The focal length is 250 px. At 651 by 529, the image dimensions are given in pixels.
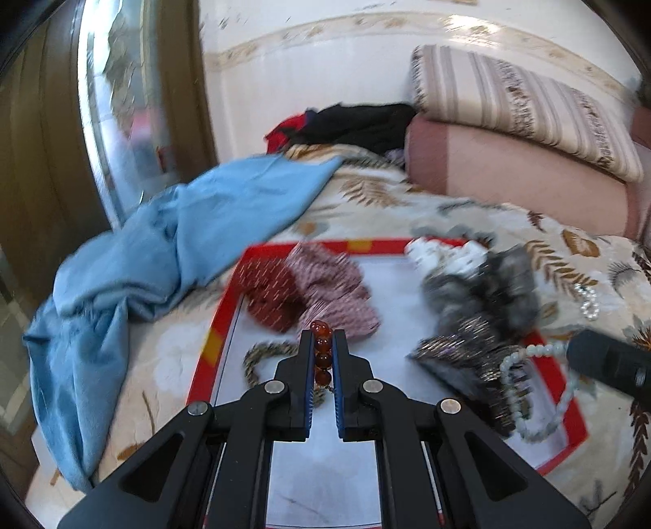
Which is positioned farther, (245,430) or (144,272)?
(144,272)

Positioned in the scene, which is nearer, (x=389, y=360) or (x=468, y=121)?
(x=389, y=360)

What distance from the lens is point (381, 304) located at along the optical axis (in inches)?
8.71

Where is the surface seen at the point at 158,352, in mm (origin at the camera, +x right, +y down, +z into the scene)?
(-155, 75, 187)

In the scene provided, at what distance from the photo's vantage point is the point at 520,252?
165mm

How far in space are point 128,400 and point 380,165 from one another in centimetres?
64.7

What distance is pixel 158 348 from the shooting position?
7.50 inches

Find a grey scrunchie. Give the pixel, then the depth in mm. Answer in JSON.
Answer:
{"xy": [480, 292], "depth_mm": 181}

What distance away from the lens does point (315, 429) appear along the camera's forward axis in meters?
0.135

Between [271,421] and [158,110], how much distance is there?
110.4cm

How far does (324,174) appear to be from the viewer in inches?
20.05

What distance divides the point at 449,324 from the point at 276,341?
0.134 metres

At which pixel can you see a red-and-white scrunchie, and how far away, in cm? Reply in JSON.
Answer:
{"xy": [325, 292], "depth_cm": 18.6}

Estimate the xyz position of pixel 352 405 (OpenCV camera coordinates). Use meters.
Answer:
(0.009, 0.045, 0.075)

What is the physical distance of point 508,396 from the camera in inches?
4.10

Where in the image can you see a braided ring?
[260,358]

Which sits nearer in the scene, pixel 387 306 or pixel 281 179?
pixel 387 306

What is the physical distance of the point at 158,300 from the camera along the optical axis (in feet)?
0.698

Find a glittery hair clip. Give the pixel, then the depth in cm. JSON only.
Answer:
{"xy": [467, 353], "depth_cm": 12.5}

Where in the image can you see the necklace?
(517, 390)

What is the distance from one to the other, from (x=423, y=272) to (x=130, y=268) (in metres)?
0.300

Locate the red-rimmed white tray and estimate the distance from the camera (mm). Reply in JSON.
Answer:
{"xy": [211, 345], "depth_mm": 169}

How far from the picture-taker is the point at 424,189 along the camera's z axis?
0.540m
